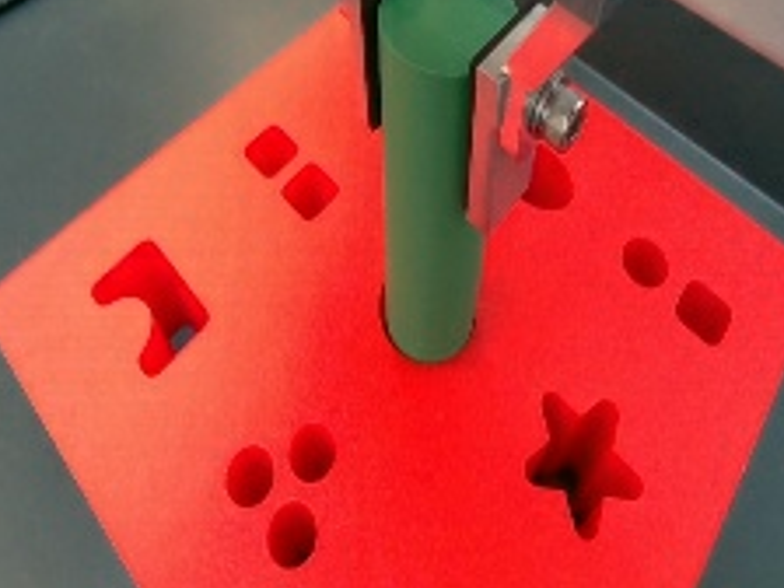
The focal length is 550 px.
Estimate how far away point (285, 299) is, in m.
0.200
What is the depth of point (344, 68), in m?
0.256
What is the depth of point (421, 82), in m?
0.119
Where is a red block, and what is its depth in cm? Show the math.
Location: (302, 505)
Opposite edges: (41, 253), (717, 533)
Apparent size = sqrt((717 - 41)**2 + (533 - 253)**2) = 732 px
Real size ~ 24.8 cm
Distance from the camera = focal length * real size / apparent size = 550 * 24.8 / 732 = 18.6 cm
